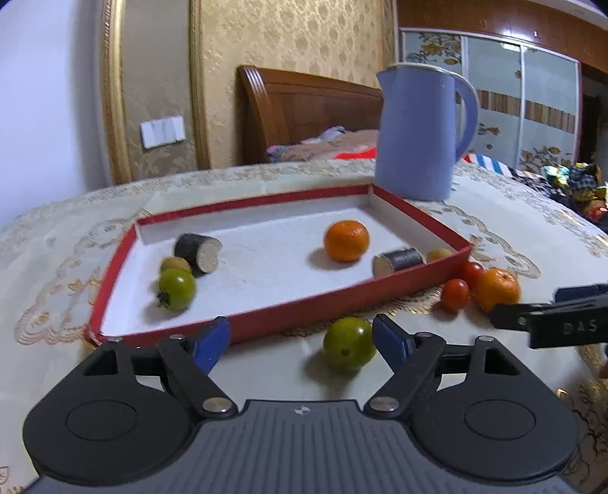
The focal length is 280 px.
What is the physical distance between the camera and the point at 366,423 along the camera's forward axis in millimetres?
53

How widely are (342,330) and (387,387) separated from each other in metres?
0.090

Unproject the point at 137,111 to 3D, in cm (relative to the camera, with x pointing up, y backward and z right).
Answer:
(47.5, -75.4, -54.9)

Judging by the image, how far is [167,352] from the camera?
0.269 feet

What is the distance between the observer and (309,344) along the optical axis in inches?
7.44

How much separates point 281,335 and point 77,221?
46.1cm

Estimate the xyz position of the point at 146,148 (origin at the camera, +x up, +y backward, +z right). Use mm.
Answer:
(359, -827, -533)

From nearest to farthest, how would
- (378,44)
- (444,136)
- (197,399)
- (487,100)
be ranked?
(197,399) < (444,136) < (378,44) < (487,100)

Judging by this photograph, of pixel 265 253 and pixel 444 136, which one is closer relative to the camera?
pixel 265 253

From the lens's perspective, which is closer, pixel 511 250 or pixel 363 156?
pixel 511 250

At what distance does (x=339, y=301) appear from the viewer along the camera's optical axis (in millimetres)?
193

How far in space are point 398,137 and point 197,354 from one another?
448 millimetres

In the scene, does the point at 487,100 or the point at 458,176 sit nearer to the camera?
the point at 458,176

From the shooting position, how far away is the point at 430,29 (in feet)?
8.061

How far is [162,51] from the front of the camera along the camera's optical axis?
2.399ft

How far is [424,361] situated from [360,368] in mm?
92

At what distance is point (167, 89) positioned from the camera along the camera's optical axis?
2.680ft

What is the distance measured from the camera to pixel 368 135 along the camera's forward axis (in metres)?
1.680

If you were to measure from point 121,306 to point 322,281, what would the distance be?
17.9 cm

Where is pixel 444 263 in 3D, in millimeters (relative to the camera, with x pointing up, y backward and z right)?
(-9, -221, 122)

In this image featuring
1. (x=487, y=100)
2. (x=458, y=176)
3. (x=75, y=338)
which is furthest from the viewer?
(x=487, y=100)

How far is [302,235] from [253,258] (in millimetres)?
69

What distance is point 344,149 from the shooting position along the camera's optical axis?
1263 mm
